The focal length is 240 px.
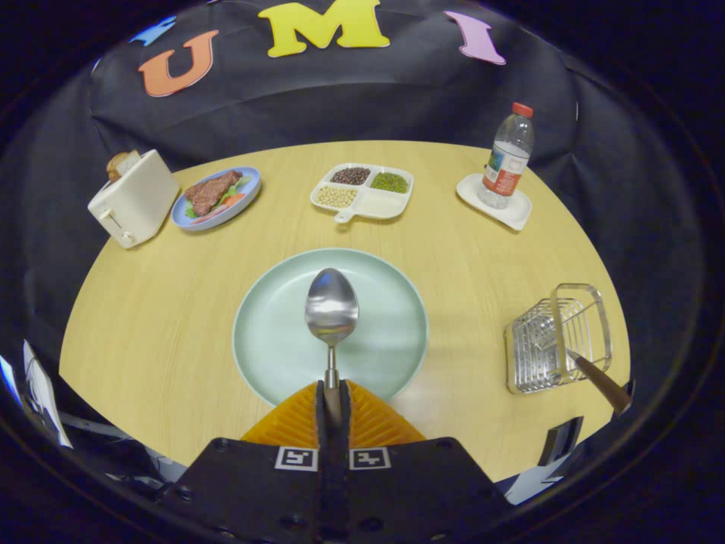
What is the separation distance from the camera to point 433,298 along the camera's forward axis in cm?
28.4

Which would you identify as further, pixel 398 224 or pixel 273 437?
pixel 398 224

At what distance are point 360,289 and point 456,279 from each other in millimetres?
126

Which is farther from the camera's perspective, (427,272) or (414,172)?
(414,172)

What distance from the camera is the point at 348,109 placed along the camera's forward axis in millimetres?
578

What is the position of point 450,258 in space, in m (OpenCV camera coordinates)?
(0.121, -0.021, 0.320)

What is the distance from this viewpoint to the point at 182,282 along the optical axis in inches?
12.09

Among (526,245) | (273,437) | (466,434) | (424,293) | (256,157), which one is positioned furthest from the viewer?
(256,157)

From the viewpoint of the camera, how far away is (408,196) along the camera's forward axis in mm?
383

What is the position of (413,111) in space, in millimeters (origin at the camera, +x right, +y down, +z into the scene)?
(176, -579, 589)

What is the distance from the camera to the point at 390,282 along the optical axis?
0.28 metres

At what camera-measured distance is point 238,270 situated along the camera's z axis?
1.043ft

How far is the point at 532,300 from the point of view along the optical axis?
27.2cm

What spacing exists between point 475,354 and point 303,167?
0.53 metres

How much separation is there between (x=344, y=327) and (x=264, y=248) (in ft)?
0.80

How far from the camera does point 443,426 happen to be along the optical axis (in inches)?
7.39

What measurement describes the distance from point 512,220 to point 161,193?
2.297ft
